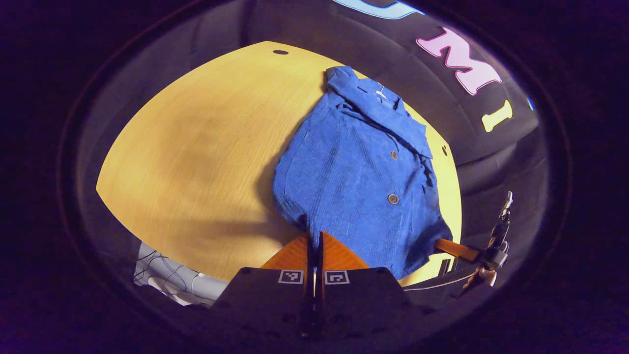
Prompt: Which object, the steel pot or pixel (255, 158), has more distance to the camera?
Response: This photo doesn't show any steel pot.

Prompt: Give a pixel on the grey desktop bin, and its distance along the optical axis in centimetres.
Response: This photo doesn't show any grey desktop bin.

Prompt: Is pixel (265, 291) in front of pixel (281, 213), as seen from the camera?
Response: Yep

